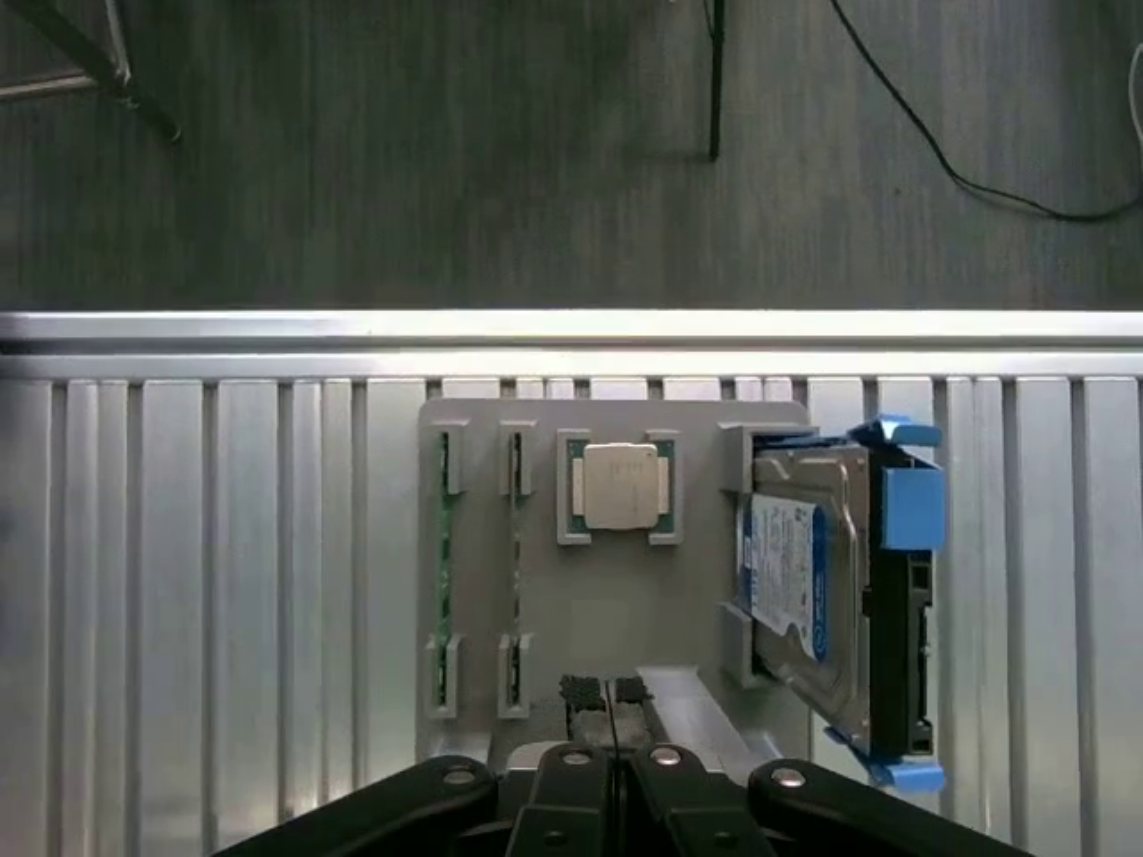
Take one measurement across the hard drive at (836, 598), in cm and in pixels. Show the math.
Real size ~ 10.1 cm
Edges: (833, 728), (840, 446)
Apparent size = sqrt((840 - 833)**2 + (728 - 446)**2) = 282 px
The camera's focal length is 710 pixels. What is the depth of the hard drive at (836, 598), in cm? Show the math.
Depth = focal length * real size / apparent size = 710 * 10.1 / 282 = 25.4 cm
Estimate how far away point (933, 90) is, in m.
1.287
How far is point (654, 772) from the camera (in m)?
0.103
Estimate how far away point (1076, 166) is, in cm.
129.6
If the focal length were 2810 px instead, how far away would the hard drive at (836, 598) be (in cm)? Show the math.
Depth = focal length * real size / apparent size = 2810 * 10.1 / 282 = 100.6 cm
